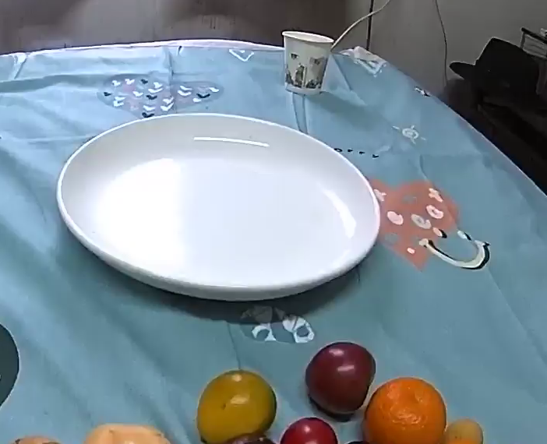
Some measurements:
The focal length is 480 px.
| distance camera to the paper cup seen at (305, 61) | 0.648m |
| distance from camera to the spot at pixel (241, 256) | 0.347m |
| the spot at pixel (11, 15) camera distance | 1.042m |
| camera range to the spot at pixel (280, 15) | 1.261m |
